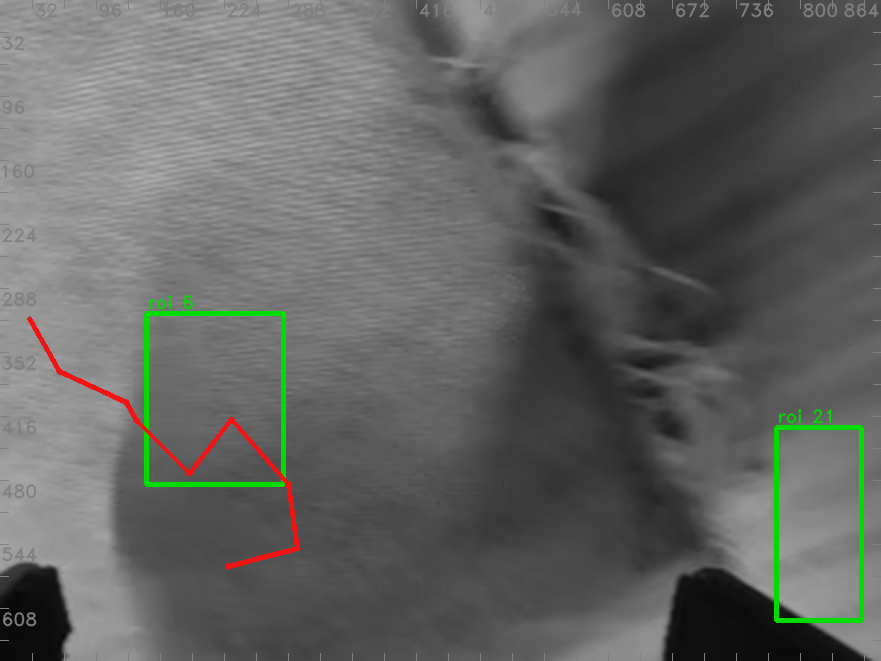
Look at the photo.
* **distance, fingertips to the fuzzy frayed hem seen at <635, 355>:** 1.8 in
